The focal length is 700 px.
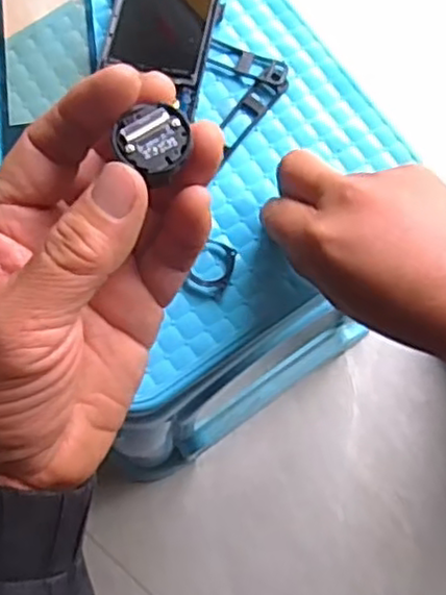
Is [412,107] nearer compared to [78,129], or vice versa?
[78,129]

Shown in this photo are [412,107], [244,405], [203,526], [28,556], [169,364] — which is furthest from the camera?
[412,107]

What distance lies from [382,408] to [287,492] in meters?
0.156

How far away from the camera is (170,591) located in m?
0.852

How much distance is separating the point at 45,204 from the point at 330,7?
1.281 metres

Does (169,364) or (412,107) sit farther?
(412,107)

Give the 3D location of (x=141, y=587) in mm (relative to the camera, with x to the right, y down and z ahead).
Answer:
(-97, 329, 846)

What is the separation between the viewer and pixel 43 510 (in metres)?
0.262

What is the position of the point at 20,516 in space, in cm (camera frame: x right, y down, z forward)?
(-7.3, 7.7, 25.4)

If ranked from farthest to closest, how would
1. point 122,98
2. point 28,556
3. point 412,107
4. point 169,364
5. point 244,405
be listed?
point 412,107
point 244,405
point 169,364
point 28,556
point 122,98

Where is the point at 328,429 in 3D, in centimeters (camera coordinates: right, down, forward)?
(12.6, 15.8, 89.8)

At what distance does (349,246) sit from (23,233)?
17.6cm

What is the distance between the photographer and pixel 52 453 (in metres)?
0.258

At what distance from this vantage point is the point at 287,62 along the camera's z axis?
1.549ft

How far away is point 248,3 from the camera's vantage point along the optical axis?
18.84 inches

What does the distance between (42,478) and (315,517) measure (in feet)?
2.216

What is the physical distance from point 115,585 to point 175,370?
1.627 feet

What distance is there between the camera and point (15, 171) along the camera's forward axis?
24.3cm

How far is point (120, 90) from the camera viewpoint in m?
0.224

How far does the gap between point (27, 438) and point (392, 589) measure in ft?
2.432

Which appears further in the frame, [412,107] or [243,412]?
[412,107]

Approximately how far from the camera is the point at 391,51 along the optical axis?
142.9cm

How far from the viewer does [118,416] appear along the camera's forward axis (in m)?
0.278
